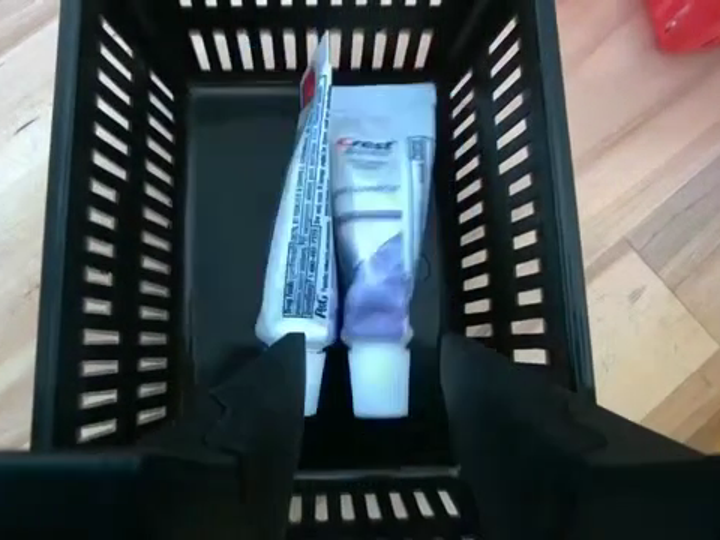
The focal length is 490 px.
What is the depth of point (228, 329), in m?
0.15
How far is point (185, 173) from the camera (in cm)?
15.1
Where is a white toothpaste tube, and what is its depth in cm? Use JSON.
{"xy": [383, 114], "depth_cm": 14.1}
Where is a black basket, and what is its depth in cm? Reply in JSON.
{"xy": [180, 72], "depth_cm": 14.7}
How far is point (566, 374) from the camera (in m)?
0.10
